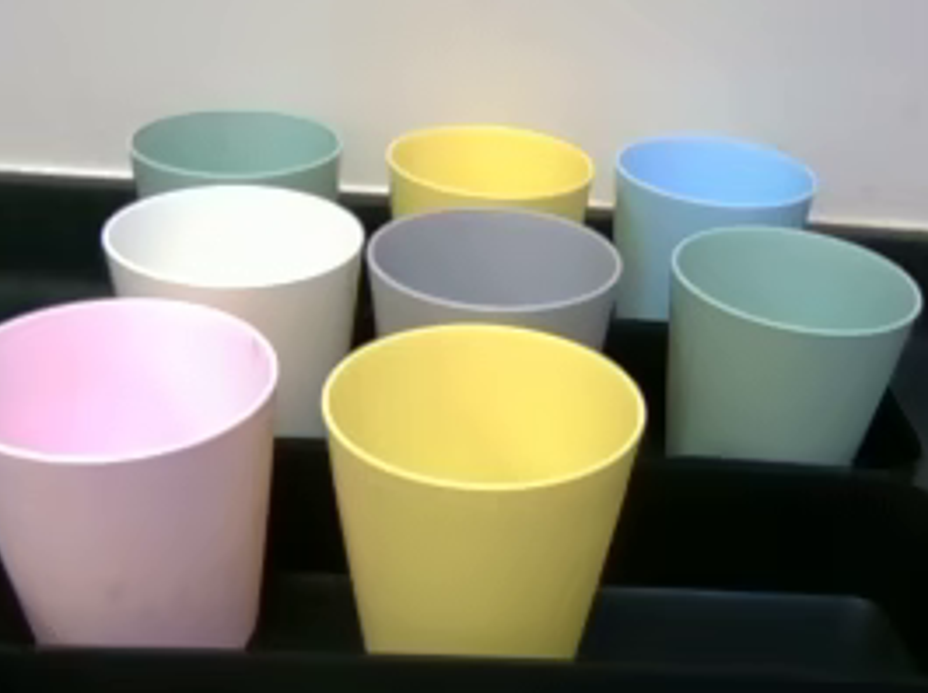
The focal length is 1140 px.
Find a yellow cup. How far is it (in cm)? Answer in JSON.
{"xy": [488, 418], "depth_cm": 29.6}
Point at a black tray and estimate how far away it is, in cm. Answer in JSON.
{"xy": [807, 642], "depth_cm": 33.1}
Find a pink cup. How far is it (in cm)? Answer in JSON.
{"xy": [106, 397], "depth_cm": 28.6}
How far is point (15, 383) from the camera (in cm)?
26.9
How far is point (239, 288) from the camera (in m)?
0.31
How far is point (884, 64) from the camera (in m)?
0.45
